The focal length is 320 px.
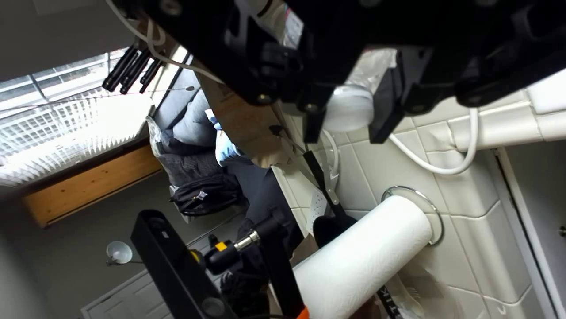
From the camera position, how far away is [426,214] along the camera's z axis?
0.426 m

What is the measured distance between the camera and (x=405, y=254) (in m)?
0.407

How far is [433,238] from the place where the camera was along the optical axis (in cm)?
43.1

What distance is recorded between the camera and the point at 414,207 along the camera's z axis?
0.429 meters

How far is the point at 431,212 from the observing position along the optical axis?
1.369ft

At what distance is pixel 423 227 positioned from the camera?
0.419 m

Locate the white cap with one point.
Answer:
[349, 109]
